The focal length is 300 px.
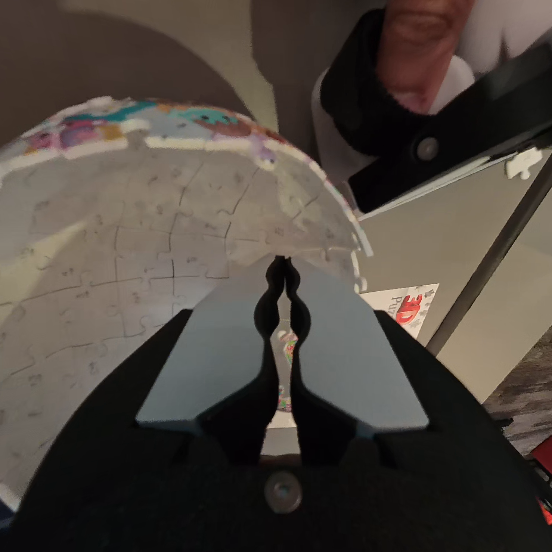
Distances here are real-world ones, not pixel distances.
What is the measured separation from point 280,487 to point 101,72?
15.3 centimetres

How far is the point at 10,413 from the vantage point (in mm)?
94

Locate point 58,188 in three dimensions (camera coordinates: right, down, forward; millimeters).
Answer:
(-60, -24, 87)

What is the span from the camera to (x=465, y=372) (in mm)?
343

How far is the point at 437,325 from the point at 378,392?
0.25 meters

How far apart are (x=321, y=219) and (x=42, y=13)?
4.77 inches

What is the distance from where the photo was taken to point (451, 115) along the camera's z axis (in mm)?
74

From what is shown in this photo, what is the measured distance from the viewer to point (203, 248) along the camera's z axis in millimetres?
161

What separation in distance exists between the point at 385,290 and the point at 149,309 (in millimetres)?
169

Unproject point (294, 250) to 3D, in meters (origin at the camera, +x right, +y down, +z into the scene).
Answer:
(0.009, -0.011, 0.141)

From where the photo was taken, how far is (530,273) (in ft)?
0.90

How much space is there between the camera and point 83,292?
133 mm

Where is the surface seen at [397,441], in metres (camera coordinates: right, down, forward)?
(0.025, 0.034, 0.059)

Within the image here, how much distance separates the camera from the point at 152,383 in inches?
2.81

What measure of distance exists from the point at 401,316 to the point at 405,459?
217mm

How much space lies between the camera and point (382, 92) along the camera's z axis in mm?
84

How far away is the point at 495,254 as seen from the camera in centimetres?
24.6
